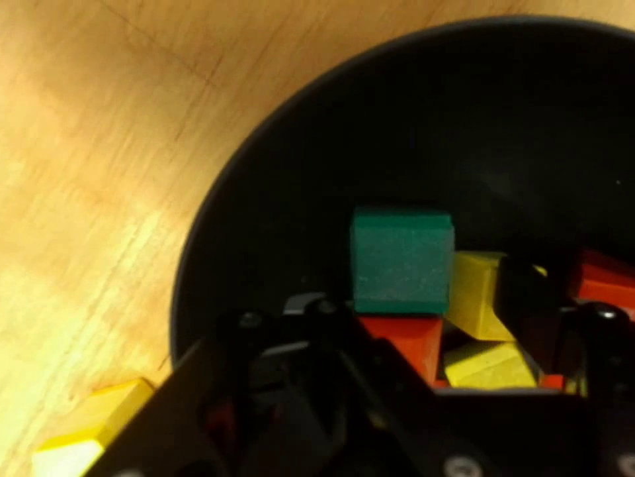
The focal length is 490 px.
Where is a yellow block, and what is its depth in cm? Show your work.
Position in the image: (485, 365)
Edge pixels: (445, 366), (527, 366)
Size in pixels = 527 − 445 = 82 px
Physical size ≈ 2.8 cm
Distance = focal length × physical size ÷ size in pixels = 490 × 2.8 ÷ 82 = 16.7 cm
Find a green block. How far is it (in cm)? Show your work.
Position in the image: (403, 239)
Edge pixels: (401, 312), (402, 210)
Size in pixels = √((402 − 401)² + (312 − 210)²) = 102 px
Physical size ≈ 3.5 cm
Distance = focal length × physical size ÷ size in pixels = 490 × 3.5 ÷ 102 = 16.8 cm
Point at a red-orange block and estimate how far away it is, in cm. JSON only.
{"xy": [412, 333], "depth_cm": 15.9}
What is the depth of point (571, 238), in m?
0.177
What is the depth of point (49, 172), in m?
0.186
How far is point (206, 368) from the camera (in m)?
0.099
